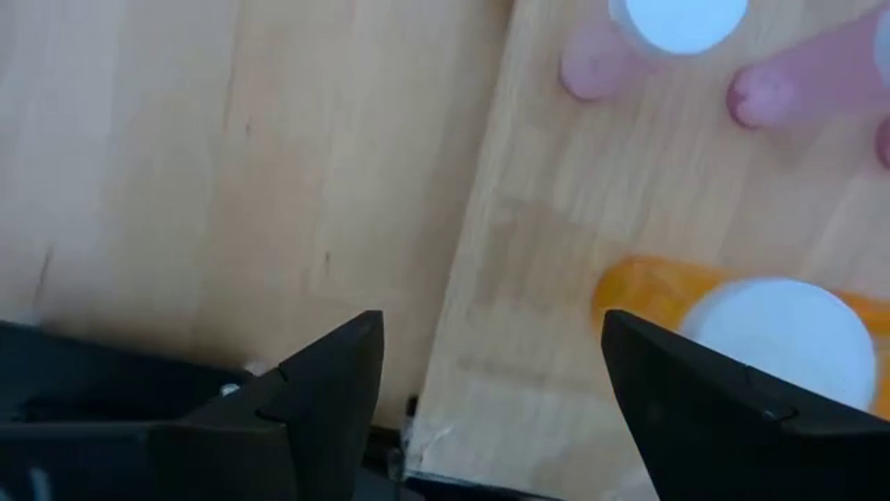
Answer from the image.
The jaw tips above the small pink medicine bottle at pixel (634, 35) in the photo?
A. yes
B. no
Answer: B
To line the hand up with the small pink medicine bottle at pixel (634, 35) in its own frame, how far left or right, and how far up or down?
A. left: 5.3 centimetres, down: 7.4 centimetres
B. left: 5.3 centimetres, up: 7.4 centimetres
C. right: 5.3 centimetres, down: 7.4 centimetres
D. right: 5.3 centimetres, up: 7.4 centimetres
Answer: D
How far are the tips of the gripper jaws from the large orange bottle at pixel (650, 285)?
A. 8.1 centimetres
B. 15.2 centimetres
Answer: A
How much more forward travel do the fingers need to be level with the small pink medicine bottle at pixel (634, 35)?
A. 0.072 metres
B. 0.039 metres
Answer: A
